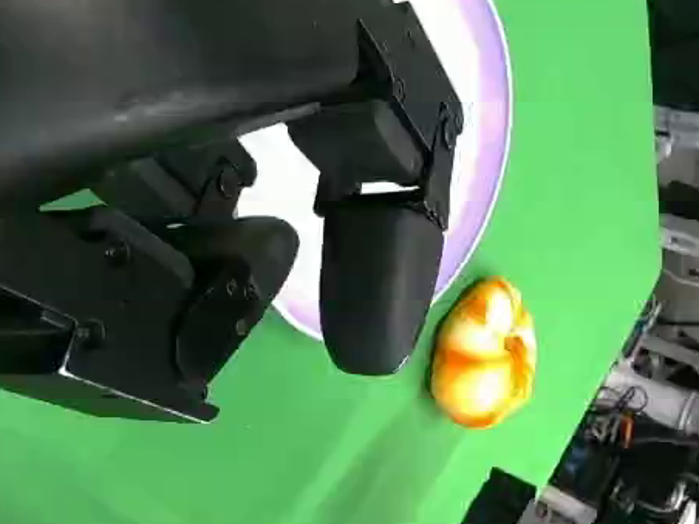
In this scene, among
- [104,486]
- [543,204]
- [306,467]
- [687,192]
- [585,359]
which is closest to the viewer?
[104,486]

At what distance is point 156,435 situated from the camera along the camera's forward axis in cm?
27.0

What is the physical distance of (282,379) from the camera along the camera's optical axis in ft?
1.039

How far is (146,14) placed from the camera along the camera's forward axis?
0.200 feet

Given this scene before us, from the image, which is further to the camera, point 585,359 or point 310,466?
point 585,359

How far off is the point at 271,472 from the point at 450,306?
0.539 ft

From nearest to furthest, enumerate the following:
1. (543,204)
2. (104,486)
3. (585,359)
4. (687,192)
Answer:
1. (104,486)
2. (543,204)
3. (585,359)
4. (687,192)

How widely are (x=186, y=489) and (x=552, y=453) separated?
1.551ft

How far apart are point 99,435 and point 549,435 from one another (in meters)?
0.500

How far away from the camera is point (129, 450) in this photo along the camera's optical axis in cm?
26.1

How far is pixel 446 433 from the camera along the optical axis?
0.460m

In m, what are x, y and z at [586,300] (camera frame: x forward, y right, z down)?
(0.605, 0.238, 0.039)

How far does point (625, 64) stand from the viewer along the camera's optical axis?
0.531m

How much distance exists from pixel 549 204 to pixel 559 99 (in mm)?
84

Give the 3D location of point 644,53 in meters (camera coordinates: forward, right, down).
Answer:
(0.555, 0.275, -0.196)

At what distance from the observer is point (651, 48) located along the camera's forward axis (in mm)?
918

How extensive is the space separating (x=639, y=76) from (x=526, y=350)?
0.995 feet

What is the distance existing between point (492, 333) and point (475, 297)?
0.087ft

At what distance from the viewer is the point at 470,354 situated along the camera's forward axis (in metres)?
0.402

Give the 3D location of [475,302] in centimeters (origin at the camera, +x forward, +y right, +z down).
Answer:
(41.0, 8.5, 2.7)

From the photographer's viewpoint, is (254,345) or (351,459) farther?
(351,459)

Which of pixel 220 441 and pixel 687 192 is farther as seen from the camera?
pixel 687 192

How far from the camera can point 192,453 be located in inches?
11.27
